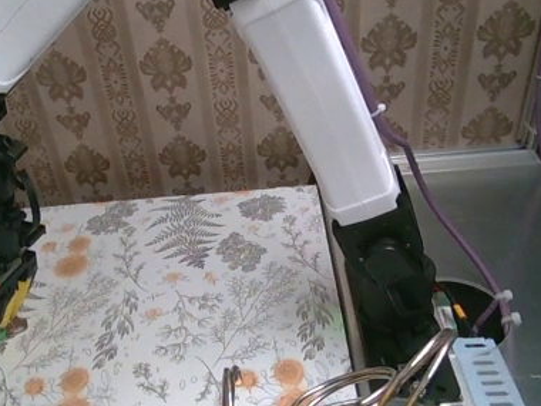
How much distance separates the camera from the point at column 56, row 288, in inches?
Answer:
Approximately 24.1 in.
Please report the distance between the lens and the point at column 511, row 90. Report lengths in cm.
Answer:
Approximately 75.9 cm.
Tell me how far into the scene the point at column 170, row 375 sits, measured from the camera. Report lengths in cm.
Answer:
Approximately 50.4 cm.
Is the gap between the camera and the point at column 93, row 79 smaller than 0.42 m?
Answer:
No.
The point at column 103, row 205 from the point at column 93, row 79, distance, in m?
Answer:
Approximately 0.169 m.
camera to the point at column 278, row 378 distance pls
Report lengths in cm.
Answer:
Approximately 49.7 cm.
